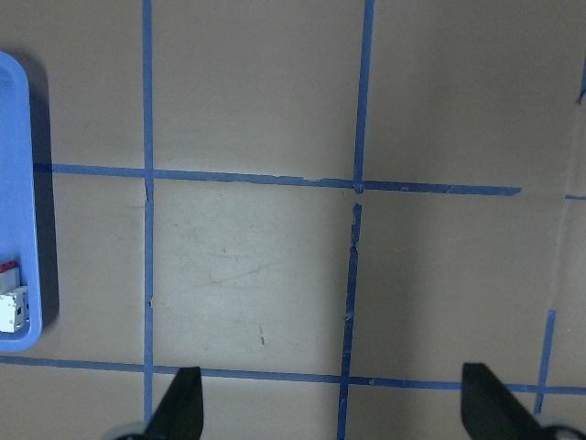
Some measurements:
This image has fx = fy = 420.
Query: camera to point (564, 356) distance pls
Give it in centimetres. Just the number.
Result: 51.2
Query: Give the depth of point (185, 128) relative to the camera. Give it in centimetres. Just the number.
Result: 47.5
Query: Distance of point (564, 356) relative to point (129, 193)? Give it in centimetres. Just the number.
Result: 55.2
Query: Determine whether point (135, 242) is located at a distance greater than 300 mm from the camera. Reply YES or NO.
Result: YES
